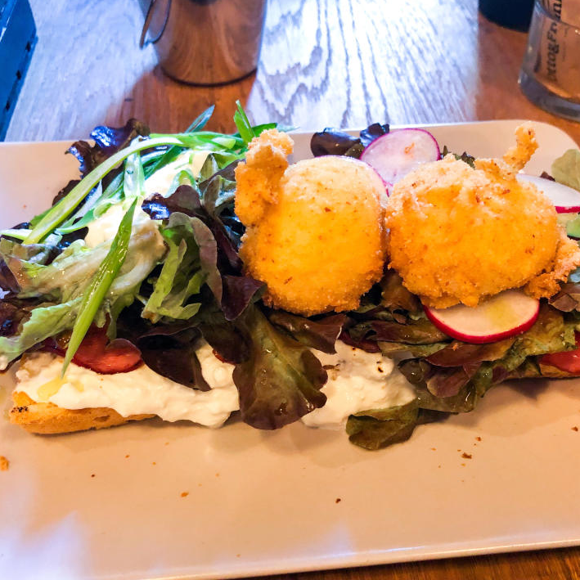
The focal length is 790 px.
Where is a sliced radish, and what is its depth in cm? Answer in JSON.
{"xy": [487, 317], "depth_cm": 26.9}
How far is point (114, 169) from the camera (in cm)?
35.2
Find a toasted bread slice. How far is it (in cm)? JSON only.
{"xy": [102, 419], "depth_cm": 28.2}
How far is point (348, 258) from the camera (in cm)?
26.0
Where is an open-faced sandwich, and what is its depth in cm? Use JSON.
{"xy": [307, 281], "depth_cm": 26.1}
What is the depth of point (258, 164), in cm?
25.1
